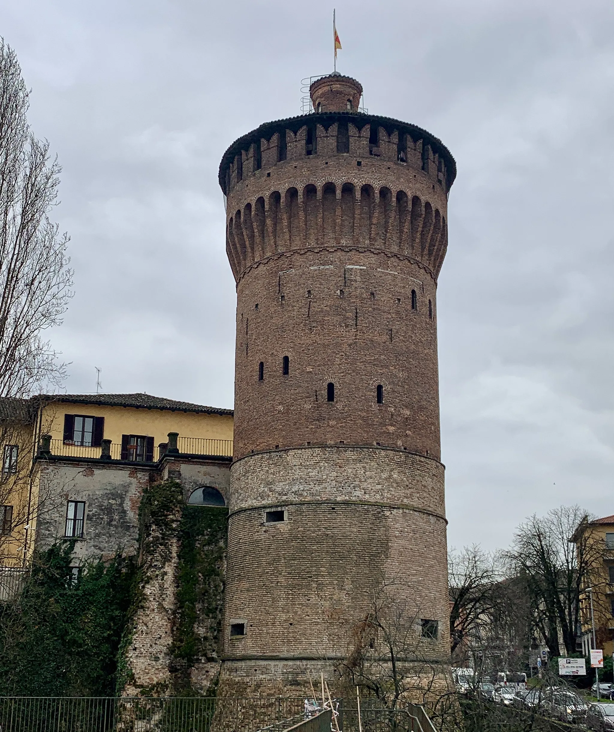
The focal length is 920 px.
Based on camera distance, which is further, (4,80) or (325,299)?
(325,299)

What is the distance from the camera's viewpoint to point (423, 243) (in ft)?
102

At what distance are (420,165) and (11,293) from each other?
47.7 feet

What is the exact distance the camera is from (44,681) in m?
29.6

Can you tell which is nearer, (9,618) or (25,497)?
(9,618)

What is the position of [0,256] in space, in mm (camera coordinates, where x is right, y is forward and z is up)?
(-7961, 23969, 2835)

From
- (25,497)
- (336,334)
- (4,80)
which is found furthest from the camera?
(25,497)

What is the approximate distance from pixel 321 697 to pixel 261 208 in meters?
15.6

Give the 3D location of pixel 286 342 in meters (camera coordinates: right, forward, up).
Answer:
(-0.64, 29.42, 0.74)

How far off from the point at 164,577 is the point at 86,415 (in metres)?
10.5

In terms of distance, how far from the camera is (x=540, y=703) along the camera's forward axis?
22906 mm

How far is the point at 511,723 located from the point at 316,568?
24.2 feet

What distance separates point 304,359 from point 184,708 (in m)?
11.2

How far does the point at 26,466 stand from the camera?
110 ft

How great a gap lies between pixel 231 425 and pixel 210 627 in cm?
1239

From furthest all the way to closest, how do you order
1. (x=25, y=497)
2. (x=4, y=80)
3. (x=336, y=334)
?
(x=25, y=497) > (x=336, y=334) > (x=4, y=80)

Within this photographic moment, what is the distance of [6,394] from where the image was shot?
23.5 metres

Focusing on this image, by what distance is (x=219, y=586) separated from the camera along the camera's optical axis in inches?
1209

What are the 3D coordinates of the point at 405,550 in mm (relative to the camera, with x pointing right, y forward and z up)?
(2924, 27516, -5478)

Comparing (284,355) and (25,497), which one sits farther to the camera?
(25,497)

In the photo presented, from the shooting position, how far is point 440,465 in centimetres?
3022

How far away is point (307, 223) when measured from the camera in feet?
98.8

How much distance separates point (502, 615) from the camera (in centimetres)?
4478
